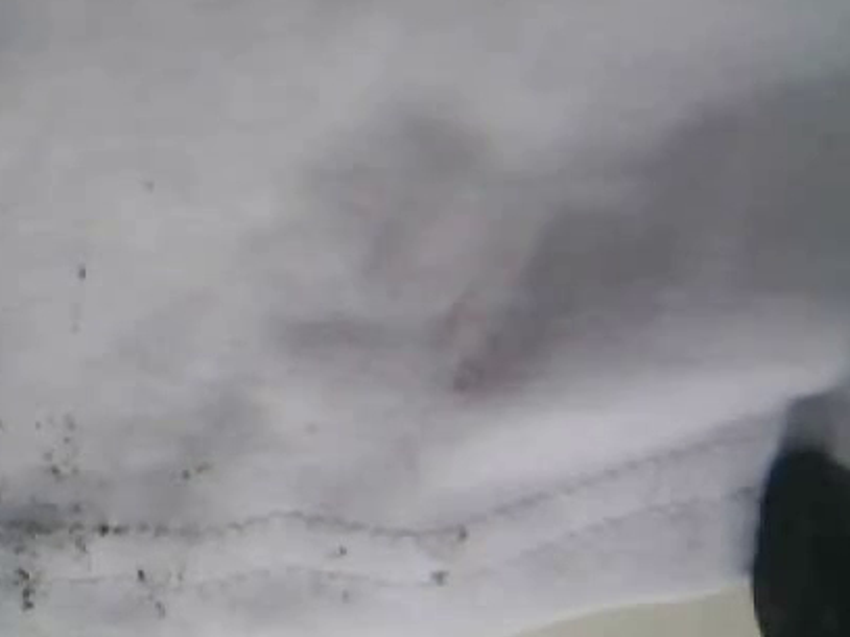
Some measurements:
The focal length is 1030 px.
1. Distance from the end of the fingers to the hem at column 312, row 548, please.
7 millimetres
